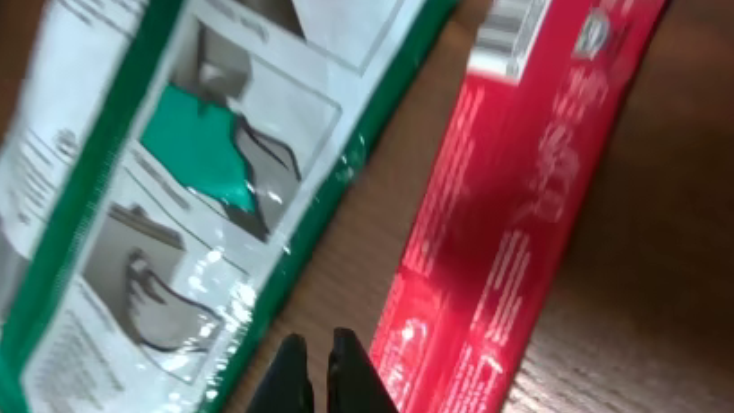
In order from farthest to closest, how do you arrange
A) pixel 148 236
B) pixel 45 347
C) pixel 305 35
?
1. pixel 45 347
2. pixel 148 236
3. pixel 305 35

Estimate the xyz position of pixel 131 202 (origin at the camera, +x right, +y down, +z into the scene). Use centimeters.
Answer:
(-6.6, -0.1, 15.8)

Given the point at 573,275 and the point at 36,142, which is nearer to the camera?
the point at 573,275

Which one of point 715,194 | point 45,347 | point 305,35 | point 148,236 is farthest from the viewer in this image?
point 45,347

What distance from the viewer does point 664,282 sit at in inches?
4.48

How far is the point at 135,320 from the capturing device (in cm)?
15.9

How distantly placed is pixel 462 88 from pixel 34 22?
7.05 inches

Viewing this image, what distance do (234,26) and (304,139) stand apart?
0.034m

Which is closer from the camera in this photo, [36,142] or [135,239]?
[135,239]

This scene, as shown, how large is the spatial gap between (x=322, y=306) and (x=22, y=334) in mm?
112

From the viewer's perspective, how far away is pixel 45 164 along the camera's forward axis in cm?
18.1

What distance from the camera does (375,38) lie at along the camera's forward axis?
0.427 feet

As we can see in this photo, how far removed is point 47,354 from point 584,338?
0.158 meters

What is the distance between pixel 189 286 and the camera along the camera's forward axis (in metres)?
0.150

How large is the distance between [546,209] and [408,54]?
0.146 ft

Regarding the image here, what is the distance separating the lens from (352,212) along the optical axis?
0.144 m

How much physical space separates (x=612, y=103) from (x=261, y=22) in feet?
0.261

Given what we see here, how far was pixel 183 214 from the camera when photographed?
0.149 metres

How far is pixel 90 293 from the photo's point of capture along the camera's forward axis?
16.9 centimetres

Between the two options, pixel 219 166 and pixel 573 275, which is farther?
pixel 219 166

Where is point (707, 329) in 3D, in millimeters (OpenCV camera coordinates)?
(60, 22, 111)

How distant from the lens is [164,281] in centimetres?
15.3

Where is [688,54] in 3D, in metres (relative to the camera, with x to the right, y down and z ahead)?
(0.058, -0.028, 0.111)
